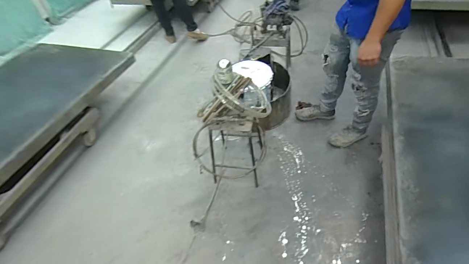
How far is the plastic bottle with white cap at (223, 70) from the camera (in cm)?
136.5
